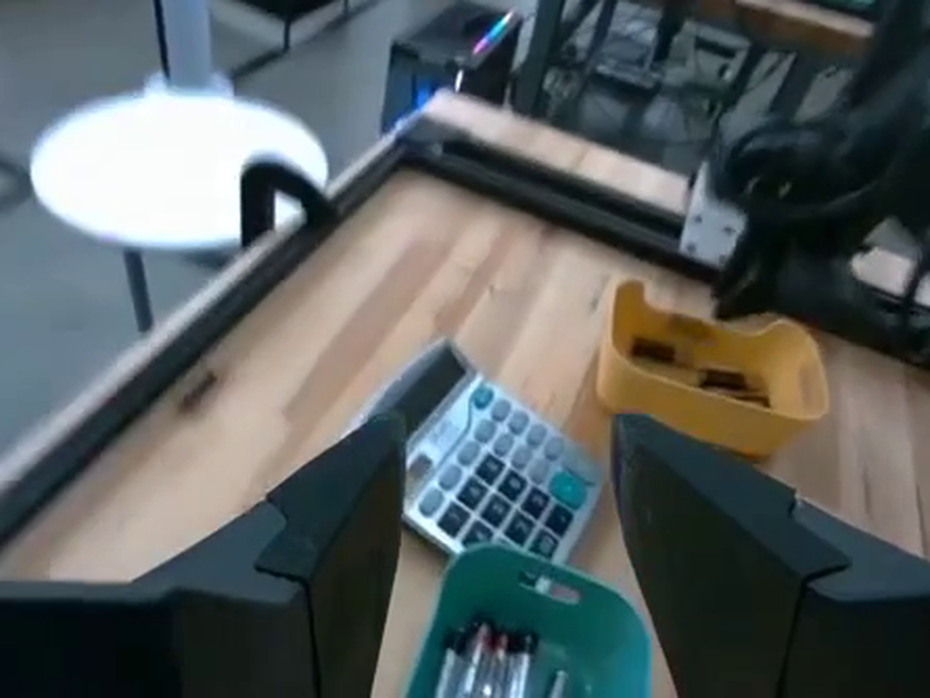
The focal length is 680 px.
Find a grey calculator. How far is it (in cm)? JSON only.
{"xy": [500, 475], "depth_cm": 41.9}
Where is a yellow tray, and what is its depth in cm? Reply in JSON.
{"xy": [663, 345], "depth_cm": 54.2}
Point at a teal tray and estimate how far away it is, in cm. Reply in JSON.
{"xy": [584, 617], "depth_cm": 34.4}
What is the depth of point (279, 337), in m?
0.50
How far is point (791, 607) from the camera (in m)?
0.06
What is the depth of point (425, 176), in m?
0.69
